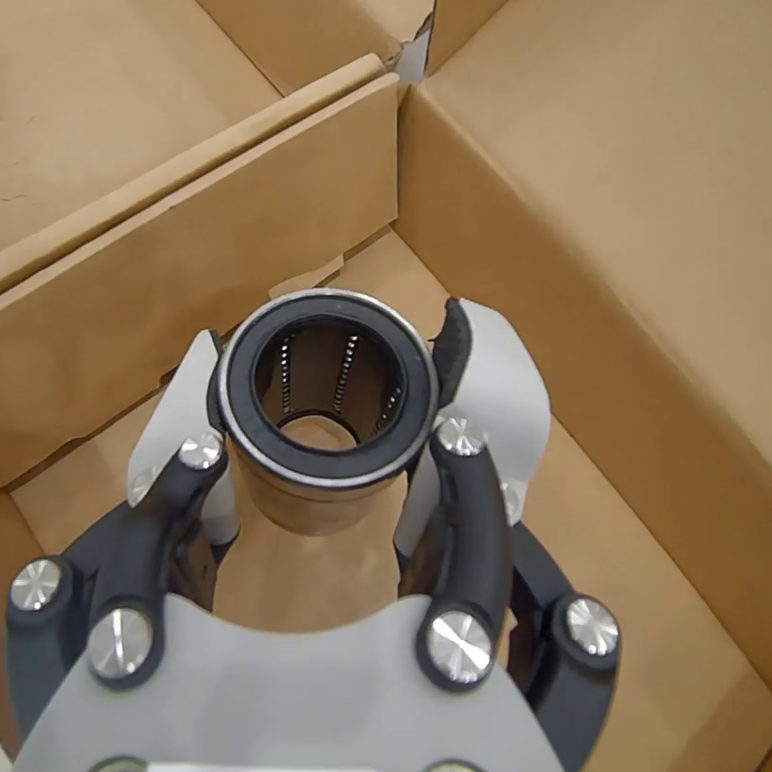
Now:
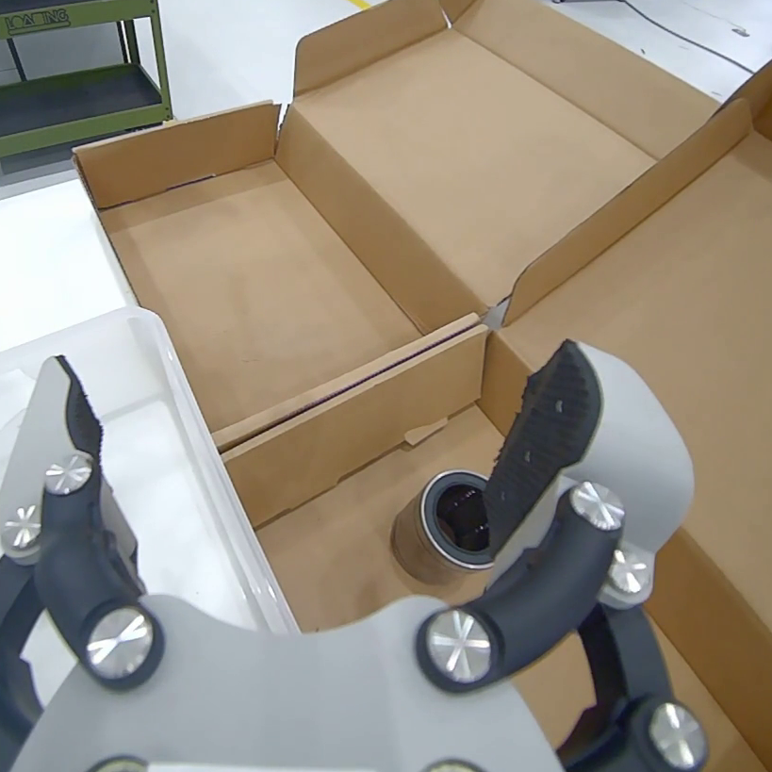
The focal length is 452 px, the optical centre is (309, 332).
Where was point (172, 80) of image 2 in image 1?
out of view
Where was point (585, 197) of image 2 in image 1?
out of view
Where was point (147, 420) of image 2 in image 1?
out of view
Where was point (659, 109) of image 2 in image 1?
out of view
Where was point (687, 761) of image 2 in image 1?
on the gripper
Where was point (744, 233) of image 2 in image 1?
out of view
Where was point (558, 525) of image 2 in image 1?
on the gripper
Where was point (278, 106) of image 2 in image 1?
out of view
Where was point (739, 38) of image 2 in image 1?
out of view
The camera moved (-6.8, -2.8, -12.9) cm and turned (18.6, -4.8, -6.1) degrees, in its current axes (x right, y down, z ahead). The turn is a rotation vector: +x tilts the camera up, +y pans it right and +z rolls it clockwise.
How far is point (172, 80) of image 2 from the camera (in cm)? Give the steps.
In image 1: out of view, so can't triangulate
Depth by eye ≈ 172.1 cm
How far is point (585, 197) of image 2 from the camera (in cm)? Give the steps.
In image 1: out of view, so can't triangulate
Depth by eye ≈ 34.6 cm
